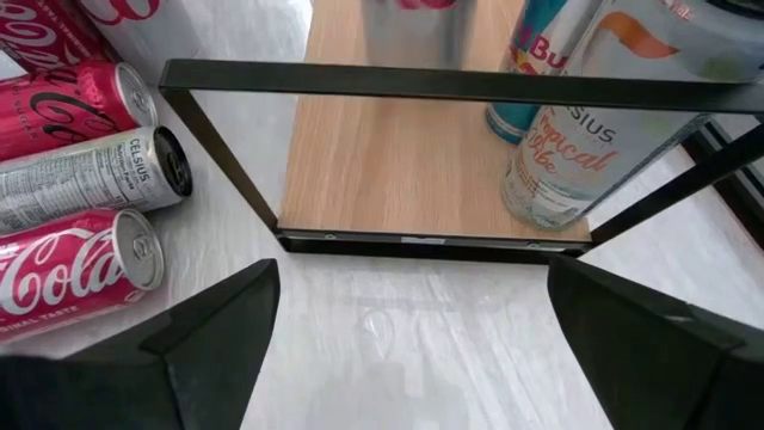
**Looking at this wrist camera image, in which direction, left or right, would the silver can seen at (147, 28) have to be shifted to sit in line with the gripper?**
right

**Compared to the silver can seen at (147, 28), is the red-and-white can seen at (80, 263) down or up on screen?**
down

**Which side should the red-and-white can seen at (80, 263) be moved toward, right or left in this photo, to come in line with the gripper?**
right

